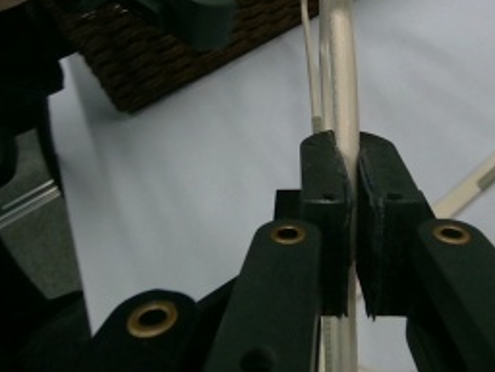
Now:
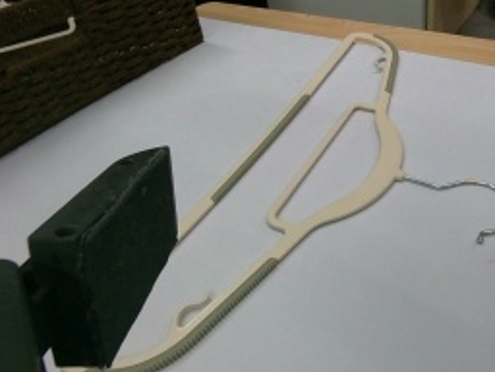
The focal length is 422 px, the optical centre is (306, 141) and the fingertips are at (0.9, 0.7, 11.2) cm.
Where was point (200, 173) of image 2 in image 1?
[456, 141]
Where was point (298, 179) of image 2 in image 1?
out of view
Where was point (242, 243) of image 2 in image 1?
out of view
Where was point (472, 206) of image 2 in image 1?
out of view
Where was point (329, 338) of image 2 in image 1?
out of view
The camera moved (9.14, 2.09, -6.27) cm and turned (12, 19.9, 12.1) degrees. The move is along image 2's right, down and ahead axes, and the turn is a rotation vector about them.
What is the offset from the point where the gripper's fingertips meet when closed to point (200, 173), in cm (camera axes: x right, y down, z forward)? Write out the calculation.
Same point in image 1: (456, 141)
Lens distortion: small
Without the rotation = (456, 141) rotated by (-12, -19.9, -12.1) degrees = (311, 213)
Shift in x = 311 - 200 = 111 px
Pixels from centre = 311 - 306 = 5 px
Depth = (focal length · move right - pixels from centre · move ahead) / shift = (422 · 9.14 - 5 · (-6.27)) / 111 = (3857.08 - (-31.35)) / 111 = 3888.43 / 111 = 35.0 cm
Right of the camera = (x - centre x) · depth / focal length = (200 - 306) · 35.0 / 422 = -8.8 cm
Down from the camera = (y - centre y) · depth / focal length = (173 - 141) · 35.0 / 422 = 2.7 cm
From the fingertips = (right, down, depth) - fingertips = (-8.8, 2.7, 35.0) - (0.9, 0.7, 11.2) = (-9.7, 2.0, 23.8) cm
If I closed now, would that point be between the fingertips? no
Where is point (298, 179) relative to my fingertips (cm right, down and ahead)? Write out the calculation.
Same point in image 1: out of view, so can't triangulate
Depth by eye ≈ 32.1 cm
Right of the camera = (x - centre x) · depth / focal length = (298 - 306) · 32.1 / 422 = -0.6 cm
Down from the camera = (y - centre y) · depth / focal length = (179 - 141) · 32.1 / 422 = 2.9 cm
From the fingertips = (right, down, depth) - fingertips = (-0.6, 2.9, 32.1) - (0.9, 0.7, 11.2) = (-1.5, 2.2, 20.9) cm
If I closed now, would that point be between the fingertips? no
